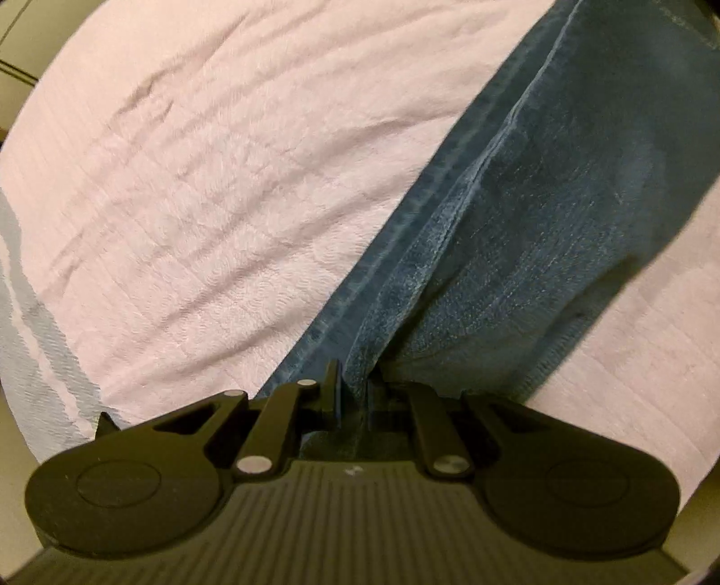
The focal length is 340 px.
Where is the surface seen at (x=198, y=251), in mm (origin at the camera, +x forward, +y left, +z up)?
(249, 132, 42)

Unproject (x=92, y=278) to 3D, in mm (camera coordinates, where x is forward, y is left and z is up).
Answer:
(272, 286, 26)

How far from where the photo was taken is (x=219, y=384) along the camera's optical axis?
0.242m

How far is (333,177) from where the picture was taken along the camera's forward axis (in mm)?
231

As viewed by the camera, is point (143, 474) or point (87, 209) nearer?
point (143, 474)

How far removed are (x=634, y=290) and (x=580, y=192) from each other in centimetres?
7.9

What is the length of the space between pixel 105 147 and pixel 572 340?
48.9 centimetres

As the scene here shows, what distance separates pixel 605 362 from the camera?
18.4 centimetres

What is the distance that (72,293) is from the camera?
277 millimetres

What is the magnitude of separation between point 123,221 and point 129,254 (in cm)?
3.6

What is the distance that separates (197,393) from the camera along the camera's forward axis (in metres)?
0.246

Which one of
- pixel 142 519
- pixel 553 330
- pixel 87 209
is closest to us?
pixel 142 519

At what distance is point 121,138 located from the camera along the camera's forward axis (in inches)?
10.64

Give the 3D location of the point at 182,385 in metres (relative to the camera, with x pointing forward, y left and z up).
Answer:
(0.247, 0.149, -0.070)

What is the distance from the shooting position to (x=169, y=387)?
0.821 feet

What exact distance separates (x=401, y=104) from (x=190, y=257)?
0.679ft

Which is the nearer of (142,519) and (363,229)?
(142,519)

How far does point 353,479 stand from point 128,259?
1.000 feet

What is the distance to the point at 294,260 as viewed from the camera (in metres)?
0.234

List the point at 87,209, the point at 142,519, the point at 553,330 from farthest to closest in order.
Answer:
the point at 87,209 > the point at 553,330 > the point at 142,519

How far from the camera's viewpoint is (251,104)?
24.5 cm

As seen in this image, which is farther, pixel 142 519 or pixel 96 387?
pixel 96 387
